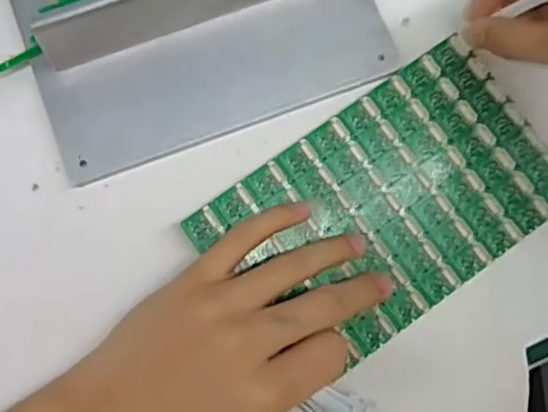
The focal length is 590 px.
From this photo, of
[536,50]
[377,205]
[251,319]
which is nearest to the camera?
[251,319]

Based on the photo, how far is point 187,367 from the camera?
260 mm

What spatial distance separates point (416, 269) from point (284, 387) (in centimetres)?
10.7

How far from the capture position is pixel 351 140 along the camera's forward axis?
1.085 ft

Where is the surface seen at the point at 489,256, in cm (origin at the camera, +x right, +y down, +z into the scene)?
(11.3, 2.6, 33.4)

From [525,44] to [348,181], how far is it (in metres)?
0.108

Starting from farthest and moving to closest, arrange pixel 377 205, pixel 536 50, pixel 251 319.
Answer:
pixel 377 205
pixel 536 50
pixel 251 319

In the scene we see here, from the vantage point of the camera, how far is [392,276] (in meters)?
0.325

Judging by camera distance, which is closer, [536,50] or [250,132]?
[536,50]

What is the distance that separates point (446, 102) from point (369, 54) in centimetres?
5.0

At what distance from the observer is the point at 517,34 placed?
0.988 ft

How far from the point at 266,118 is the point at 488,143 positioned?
0.402 ft

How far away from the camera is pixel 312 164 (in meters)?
0.325

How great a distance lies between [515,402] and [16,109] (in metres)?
0.323

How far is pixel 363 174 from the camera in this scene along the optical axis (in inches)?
12.98

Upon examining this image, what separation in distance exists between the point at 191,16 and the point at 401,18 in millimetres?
130

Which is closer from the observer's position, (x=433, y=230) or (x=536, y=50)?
(x=536, y=50)

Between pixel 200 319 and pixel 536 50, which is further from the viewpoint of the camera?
pixel 536 50

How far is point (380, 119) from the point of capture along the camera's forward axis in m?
0.335

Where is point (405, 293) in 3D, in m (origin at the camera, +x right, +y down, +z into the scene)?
(0.068, 0.045, 0.325)

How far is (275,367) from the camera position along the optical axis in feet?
0.851

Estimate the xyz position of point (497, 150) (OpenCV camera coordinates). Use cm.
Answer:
(12.2, -3.1, 34.3)

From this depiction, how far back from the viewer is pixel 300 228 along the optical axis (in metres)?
0.318
